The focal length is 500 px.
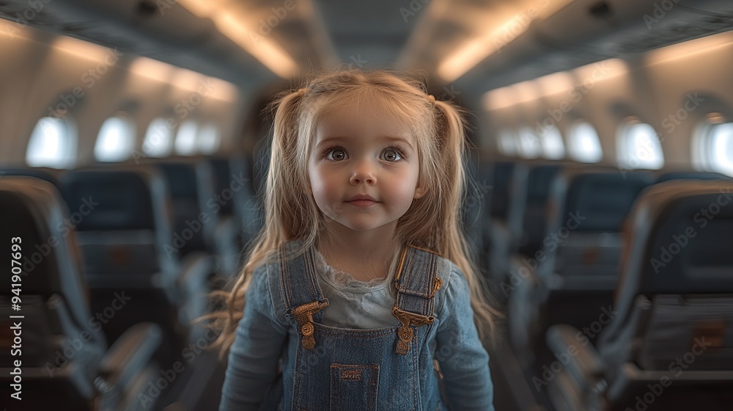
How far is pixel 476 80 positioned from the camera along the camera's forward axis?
656cm

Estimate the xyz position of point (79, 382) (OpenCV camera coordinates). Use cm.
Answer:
(-84, 52, 147)

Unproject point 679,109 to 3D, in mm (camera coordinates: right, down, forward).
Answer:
(1567, -479, 2506)

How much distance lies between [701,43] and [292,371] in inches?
72.1

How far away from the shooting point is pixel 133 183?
96.4 inches

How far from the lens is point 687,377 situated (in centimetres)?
152

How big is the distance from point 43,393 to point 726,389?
6.61ft

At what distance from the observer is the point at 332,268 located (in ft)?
3.39

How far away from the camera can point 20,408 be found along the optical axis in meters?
1.36

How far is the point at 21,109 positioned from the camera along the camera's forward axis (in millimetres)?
1448

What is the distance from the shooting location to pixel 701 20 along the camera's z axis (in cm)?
170

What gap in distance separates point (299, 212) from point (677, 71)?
6.71ft

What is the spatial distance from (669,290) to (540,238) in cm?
311

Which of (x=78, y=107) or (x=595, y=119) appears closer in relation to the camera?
(x=78, y=107)

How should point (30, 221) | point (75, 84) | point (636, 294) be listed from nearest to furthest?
point (30, 221) < point (636, 294) < point (75, 84)

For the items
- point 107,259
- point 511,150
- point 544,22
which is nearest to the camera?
point 107,259

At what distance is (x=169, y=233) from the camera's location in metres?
2.81

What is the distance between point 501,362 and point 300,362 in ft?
9.02

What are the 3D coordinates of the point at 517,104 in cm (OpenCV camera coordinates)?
(186, -124, 615)

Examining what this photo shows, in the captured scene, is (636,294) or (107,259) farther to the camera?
(107,259)

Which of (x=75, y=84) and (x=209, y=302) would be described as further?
(x=209, y=302)

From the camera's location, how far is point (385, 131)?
0.89 meters

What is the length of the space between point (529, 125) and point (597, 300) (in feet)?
11.3
